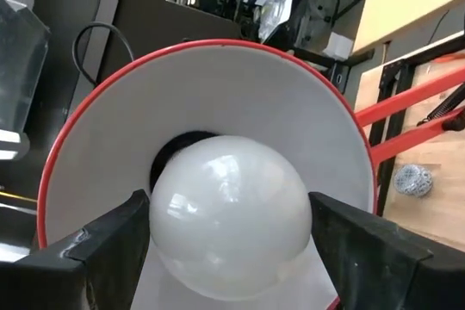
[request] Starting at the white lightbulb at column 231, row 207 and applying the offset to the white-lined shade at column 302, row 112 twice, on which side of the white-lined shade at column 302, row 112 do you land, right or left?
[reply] Right.
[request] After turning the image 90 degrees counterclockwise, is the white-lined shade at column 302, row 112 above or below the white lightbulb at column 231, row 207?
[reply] Above.
